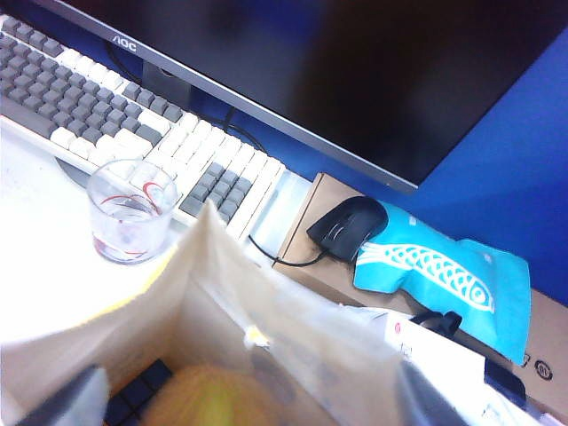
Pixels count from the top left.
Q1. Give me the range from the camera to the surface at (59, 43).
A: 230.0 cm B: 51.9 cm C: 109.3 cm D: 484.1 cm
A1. B

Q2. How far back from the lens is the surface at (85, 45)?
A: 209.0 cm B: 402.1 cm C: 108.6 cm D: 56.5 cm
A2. D

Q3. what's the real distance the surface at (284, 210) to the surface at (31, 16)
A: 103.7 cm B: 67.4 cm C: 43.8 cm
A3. C

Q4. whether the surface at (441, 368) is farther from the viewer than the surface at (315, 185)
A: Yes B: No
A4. B

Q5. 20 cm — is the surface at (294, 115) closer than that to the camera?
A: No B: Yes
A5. A

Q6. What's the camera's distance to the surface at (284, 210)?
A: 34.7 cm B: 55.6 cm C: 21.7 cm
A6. B

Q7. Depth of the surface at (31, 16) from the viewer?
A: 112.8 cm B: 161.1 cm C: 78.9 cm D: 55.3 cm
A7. D

